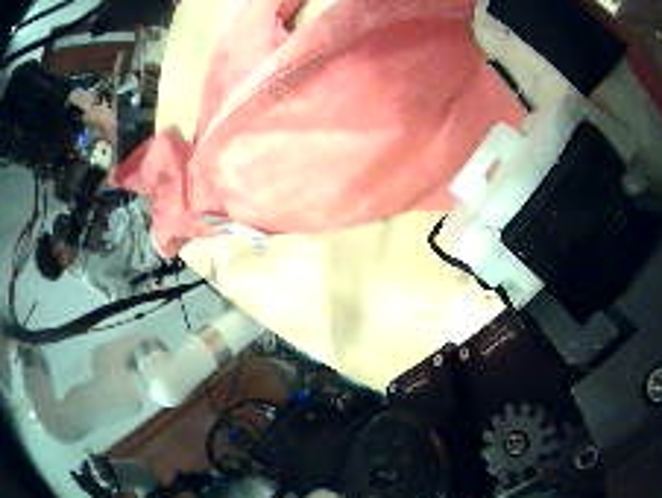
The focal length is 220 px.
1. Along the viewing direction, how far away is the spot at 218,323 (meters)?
0.475 m.
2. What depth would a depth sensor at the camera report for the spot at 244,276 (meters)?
0.442 m.
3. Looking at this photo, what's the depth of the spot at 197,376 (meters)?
0.391 m.
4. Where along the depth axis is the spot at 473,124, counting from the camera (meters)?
0.152 m.
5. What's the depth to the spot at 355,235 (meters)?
0.263 m.
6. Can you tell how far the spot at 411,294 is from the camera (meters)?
0.251 m.
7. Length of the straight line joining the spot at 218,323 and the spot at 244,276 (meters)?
0.146 m.
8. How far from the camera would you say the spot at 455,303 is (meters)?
0.224 m.
